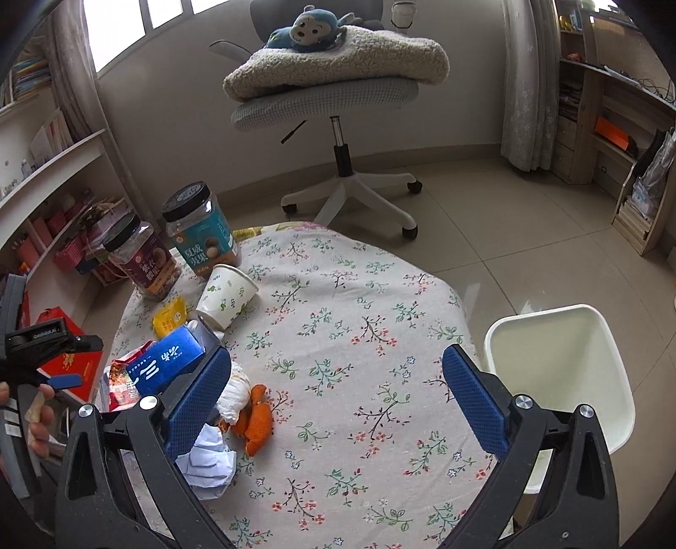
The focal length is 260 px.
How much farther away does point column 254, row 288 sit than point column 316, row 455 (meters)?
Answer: Looks like 0.154 m.
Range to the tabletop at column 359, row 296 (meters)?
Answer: Close to 0.361 m.
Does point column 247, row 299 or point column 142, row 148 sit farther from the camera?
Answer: point column 142, row 148
